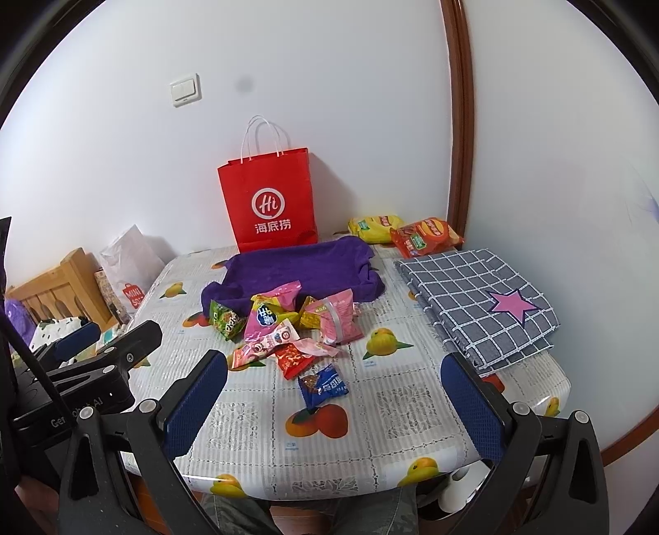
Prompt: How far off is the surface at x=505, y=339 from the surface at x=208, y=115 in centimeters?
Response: 86.4 cm

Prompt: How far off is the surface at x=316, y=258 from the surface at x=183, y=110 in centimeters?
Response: 59.1 cm

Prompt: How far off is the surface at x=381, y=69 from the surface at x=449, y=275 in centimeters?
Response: 58.8 cm

